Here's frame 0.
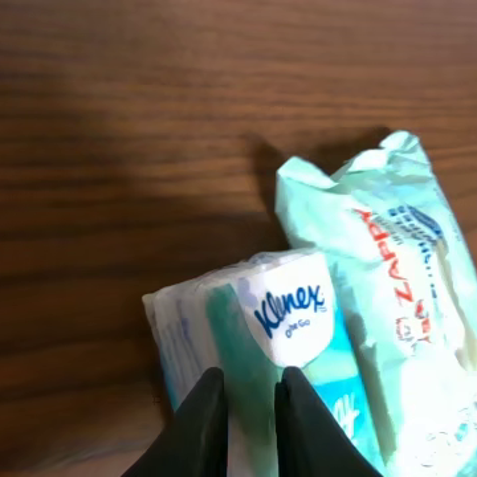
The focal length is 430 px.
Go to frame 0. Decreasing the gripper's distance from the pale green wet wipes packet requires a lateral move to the right.
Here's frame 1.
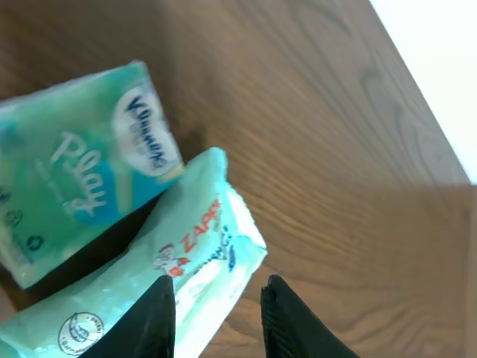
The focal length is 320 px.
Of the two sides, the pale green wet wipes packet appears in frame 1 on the left.
